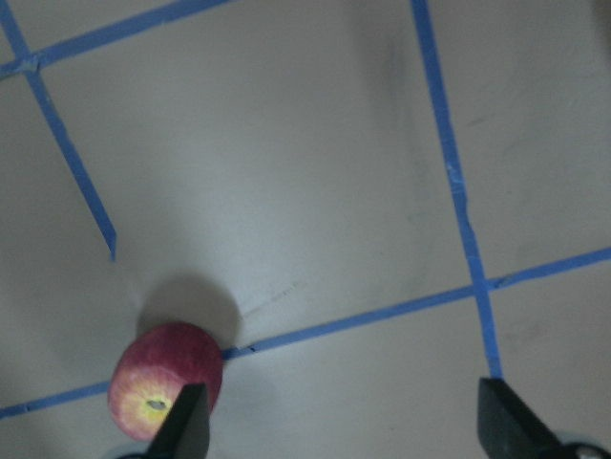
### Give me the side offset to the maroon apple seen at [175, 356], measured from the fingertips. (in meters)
0.10 meters to the left

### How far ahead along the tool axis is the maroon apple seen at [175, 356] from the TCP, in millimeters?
135 millimeters

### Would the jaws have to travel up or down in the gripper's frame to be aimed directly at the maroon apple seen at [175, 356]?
down

